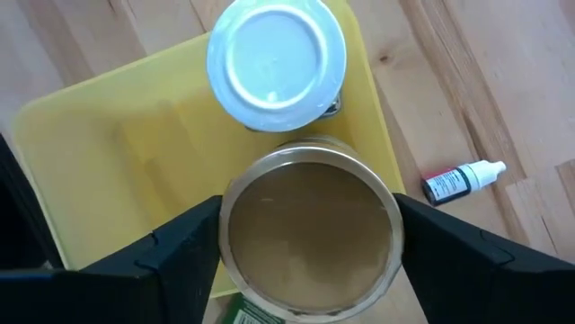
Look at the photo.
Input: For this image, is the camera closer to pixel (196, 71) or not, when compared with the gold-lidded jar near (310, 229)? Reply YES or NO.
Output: NO
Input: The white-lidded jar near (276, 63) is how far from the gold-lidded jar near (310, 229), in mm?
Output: 54 millimetres
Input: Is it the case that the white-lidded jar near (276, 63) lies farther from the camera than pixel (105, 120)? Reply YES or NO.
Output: NO
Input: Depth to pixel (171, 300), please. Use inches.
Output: 2.5 inches
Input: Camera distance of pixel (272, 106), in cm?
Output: 9.5 centimetres
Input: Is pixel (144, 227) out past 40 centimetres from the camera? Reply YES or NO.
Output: NO
